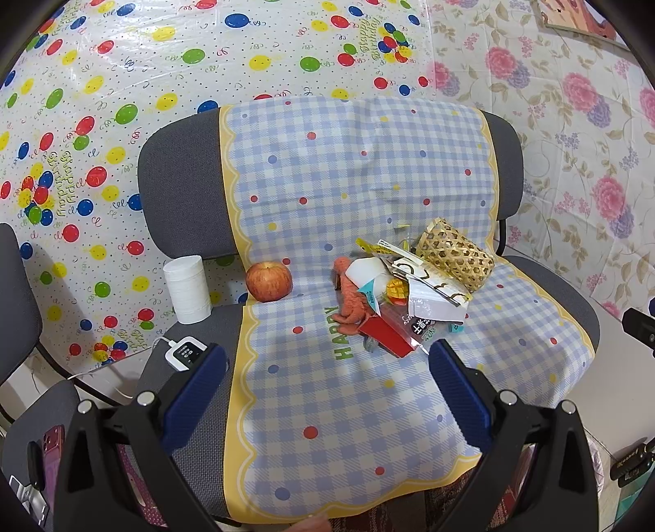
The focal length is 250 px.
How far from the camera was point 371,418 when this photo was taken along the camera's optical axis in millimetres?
237

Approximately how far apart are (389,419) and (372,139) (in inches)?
17.20

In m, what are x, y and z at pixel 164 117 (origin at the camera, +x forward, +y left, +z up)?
(0.361, 0.333, 0.327)

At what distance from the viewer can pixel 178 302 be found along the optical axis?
0.376 meters

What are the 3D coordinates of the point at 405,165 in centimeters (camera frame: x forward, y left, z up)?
(43.2, -14.9, 21.0)

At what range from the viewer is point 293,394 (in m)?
0.278

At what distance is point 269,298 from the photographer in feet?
1.419

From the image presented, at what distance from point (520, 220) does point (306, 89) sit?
0.694 metres

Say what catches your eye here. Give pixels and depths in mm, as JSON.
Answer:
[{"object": "white paper roll", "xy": [187, 289], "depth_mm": 373}, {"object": "orange soft toy", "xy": [350, 295], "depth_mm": 347}, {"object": "red packet", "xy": [387, 336], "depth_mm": 297}, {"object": "red apple", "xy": [269, 282], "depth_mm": 420}, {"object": "woven bamboo basket", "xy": [455, 254], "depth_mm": 391}]

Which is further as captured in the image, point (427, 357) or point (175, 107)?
point (175, 107)

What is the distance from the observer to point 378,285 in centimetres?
34.9

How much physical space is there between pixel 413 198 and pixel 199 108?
0.482 meters

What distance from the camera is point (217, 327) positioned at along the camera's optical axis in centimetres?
39.0

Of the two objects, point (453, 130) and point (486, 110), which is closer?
point (453, 130)

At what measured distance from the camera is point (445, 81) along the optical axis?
584 mm

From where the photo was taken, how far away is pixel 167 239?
39.4cm

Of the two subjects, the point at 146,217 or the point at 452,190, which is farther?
the point at 452,190

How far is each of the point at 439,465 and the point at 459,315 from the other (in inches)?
7.82
